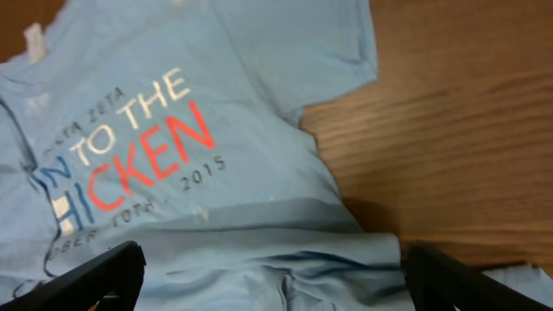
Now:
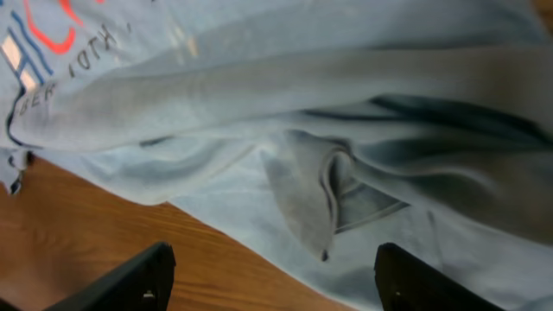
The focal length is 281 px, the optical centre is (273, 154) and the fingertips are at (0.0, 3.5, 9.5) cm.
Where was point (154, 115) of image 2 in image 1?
[190, 257]
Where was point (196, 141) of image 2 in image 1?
[203, 270]
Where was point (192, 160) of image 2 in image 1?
[198, 281]
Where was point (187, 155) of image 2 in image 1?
[194, 279]
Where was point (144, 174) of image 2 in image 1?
[160, 294]
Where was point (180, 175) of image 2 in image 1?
[188, 292]
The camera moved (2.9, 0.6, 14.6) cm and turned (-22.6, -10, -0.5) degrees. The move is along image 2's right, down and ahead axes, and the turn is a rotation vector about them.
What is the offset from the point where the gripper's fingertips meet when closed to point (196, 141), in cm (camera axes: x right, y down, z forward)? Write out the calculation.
Same point in image 1: (203, 270)
Lens distortion: small
Corrected for the turn = (203, 270) rotated by (22.6, 10, 0.5) degrees = (257, 151)
Parallax in x = 257 - 196 = 61 px
Pixels from centre = 257 - 273 = -16 px
Depth = (focal length * move right - pixels from centre * move ahead) / parallax = (281 * 2.9 - (-16) * 14.6) / 61 = (814.9 - (-233.6)) / 61 = 1048.5 / 61 = 17.2 cm
Right of the camera = (x - centre x) * depth / focal length = (196 - 273) * 17.2 / 281 = -4.7 cm
Down from the camera = (y - centre y) * depth / focal length = (141 - 154) * 17.2 / 281 = -0.8 cm
Offset = (right, down, depth) - fingertips = (-4.7, -0.8, 17.2) - (0.0, 3.5, 9.5) = (-4.7, -4.3, 7.7) cm
Would the fingertips close on that exact spot? no
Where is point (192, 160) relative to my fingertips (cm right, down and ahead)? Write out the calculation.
Same point in image 1: (198, 281)
Lens distortion: small
Corrected for the turn = (198, 281) rotated by (22.6, 10, 0.5) degrees = (253, 160)
Parallax in x = 253 - 192 = 61 px
Pixels from centre = 253 - 273 = -20 px
Depth = (focal length * move right - pixels from centre * move ahead) / parallax = (281 * 2.9 - (-20) * 14.6) / 61 = (814.9 - (-292)) / 61 = 1106.9 / 61 = 18.1 cm
Right of the camera = (x - centre x) * depth / focal length = (192 - 273) * 18.1 / 281 = -5.2 cm
Down from the camera = (y - centre y) * depth / focal length = (160 - 154) * 18.1 / 281 = 0.4 cm
Offset = (right, down, depth) - fingertips = (-5.2, 0.4, 18.1) - (0.0, 3.5, 9.5) = (-5.2, -3.1, 8.6) cm
Would the fingertips close on that exact spot? no
